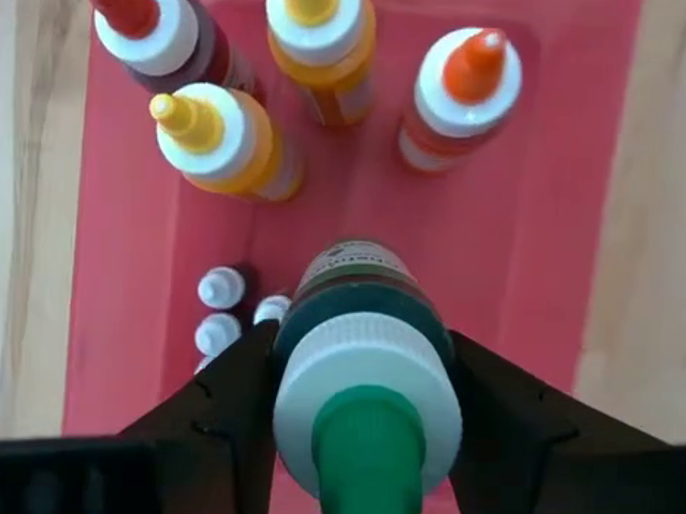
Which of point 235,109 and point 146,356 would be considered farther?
point 146,356

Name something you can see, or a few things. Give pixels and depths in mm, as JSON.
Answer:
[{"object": "green-capped bottle", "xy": [365, 345], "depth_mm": 70}, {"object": "red tray", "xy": [548, 213], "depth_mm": 247}]

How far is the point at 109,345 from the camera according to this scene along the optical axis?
253 millimetres

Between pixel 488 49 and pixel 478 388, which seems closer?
pixel 478 388

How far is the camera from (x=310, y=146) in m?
0.25

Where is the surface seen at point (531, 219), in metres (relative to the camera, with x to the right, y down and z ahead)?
(0.095, -0.019, 0.248)

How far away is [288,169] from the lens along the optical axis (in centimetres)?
20.4

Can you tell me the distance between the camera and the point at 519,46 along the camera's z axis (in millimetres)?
250

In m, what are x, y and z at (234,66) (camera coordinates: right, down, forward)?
(-0.043, -0.075, 0.187)

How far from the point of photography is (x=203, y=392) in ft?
0.22

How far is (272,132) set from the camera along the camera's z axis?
0.16 meters

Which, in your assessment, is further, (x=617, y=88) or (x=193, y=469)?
(x=617, y=88)

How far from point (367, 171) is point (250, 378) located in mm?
192

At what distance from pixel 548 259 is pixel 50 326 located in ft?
0.89

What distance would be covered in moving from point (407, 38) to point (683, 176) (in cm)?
15.6

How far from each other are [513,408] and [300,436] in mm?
31

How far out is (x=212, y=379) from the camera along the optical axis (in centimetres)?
7.2

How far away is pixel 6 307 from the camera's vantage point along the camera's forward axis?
0.26 m
